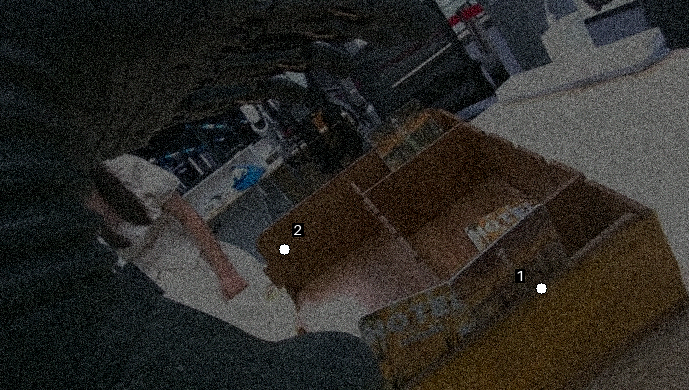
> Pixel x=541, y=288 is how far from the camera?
17.1 centimetres
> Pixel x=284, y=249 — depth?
30.9 centimetres
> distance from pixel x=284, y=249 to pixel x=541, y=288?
20.4 centimetres
